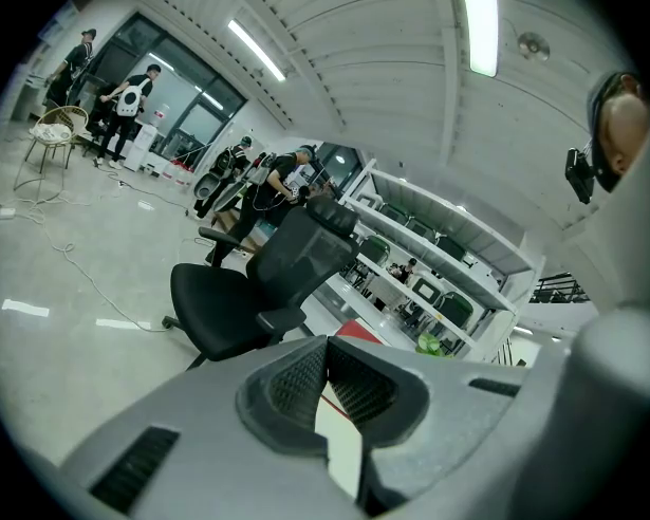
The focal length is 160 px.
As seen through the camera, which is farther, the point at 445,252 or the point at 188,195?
the point at 188,195

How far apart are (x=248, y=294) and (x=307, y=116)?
3.72 m

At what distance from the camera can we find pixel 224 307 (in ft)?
1.92

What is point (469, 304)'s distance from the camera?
1.06 metres

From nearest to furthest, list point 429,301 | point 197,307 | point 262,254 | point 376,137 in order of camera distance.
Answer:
point 197,307 < point 262,254 < point 429,301 < point 376,137

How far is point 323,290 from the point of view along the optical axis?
7.268ft

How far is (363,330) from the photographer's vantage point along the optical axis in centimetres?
42.1

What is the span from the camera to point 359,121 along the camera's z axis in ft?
6.84

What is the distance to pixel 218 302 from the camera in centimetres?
57.7

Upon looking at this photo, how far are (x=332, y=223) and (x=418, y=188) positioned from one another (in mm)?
1060

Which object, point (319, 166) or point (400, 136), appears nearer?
point (400, 136)

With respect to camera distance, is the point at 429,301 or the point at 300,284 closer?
the point at 300,284

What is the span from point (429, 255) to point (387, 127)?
199.7cm

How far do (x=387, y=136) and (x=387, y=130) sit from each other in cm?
11.9

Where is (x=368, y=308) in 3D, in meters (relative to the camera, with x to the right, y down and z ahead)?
(0.456, 0.508, 1.610)

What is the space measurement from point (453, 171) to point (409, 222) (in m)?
1.30

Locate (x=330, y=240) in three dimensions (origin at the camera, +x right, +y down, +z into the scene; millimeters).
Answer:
(28, -105, 845)

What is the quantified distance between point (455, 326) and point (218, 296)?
1543 millimetres

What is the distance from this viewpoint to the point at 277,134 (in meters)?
3.36

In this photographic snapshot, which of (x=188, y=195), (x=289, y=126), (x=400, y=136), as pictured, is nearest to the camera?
(x=400, y=136)

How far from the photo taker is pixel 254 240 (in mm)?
2825

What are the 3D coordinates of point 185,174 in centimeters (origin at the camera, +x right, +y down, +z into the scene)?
(-287.3, -175.1, 241.5)

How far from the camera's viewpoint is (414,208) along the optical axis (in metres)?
1.65
